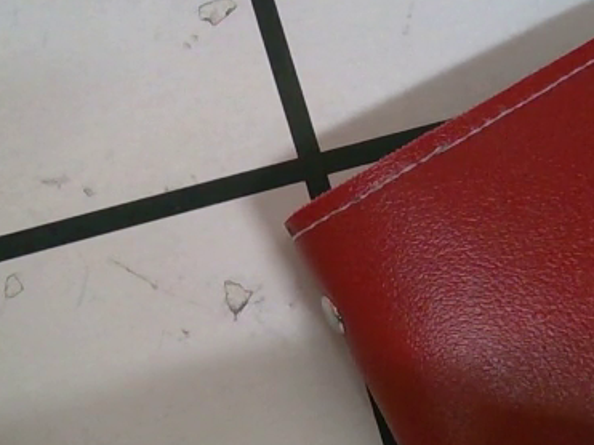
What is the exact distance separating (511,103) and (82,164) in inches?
2.66

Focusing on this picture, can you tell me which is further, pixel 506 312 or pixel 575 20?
pixel 575 20

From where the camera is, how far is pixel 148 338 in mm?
98

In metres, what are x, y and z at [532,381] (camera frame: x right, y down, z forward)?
(0.034, 0.023, 0.092)

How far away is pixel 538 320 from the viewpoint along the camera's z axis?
9.4cm

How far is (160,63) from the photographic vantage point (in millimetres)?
107

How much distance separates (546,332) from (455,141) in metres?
0.03

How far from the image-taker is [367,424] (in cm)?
10.2

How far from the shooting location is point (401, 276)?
0.304 feet

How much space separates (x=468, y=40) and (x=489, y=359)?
57mm

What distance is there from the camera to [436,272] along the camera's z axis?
93mm

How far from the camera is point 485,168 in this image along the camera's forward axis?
9.7cm

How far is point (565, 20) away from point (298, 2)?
0.05 meters

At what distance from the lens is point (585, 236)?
0.10 m

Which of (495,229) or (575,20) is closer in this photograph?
(495,229)

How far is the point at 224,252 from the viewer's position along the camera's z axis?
0.10 m

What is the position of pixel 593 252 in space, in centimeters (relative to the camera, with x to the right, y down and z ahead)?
(4.4, 0.5, 9.7)

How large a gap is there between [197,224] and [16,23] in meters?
0.04

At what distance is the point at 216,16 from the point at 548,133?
0.06 metres

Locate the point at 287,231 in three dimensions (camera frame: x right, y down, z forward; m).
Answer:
(-0.002, 0.002, 0.105)
